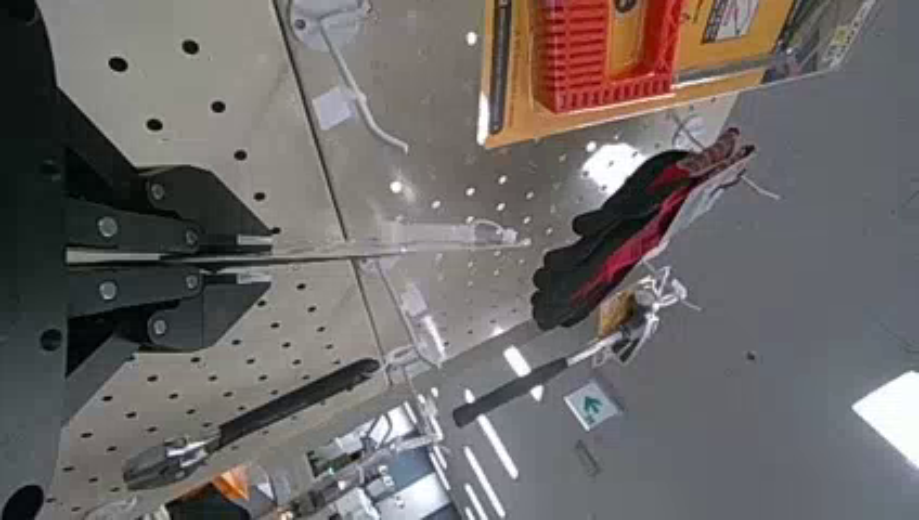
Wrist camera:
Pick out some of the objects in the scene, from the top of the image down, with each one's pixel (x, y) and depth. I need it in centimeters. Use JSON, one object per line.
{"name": "red plastic tool", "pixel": [571, 35], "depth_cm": 18.7}
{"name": "black and red glove", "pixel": [573, 280], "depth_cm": 35.4}

